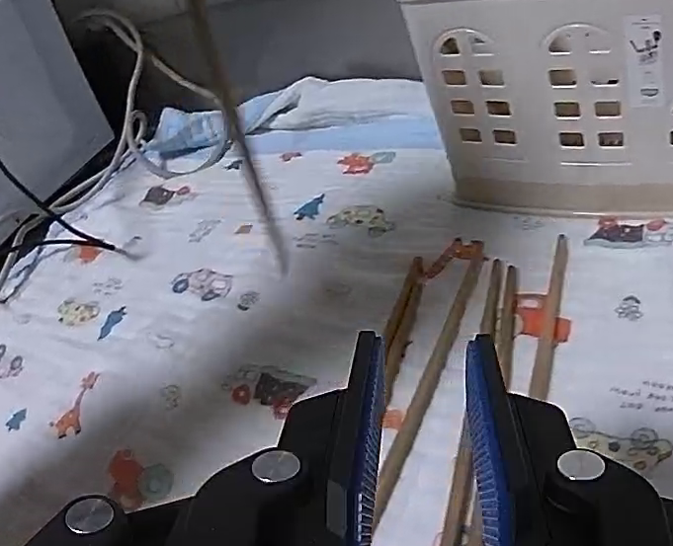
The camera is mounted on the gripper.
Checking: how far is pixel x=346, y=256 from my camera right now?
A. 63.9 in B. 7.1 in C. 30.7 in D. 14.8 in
D
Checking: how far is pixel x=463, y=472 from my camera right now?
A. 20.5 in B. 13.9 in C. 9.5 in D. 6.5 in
C
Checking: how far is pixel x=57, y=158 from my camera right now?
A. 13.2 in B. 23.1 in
B
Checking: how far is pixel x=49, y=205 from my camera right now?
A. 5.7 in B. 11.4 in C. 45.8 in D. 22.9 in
D
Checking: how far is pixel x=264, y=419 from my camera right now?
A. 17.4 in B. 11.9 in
B
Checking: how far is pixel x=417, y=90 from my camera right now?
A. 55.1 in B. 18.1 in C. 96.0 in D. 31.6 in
B
